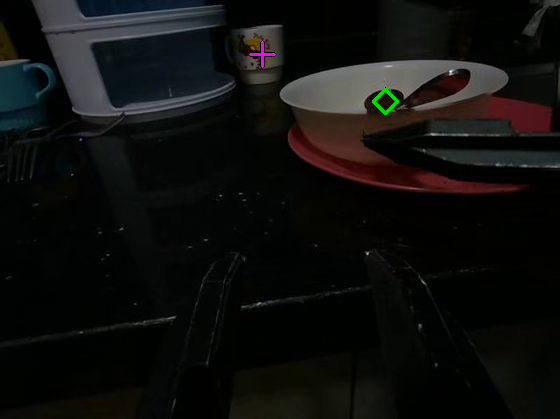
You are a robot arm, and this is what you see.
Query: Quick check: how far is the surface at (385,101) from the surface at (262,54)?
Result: 16.2 inches
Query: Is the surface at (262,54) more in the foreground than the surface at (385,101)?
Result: No
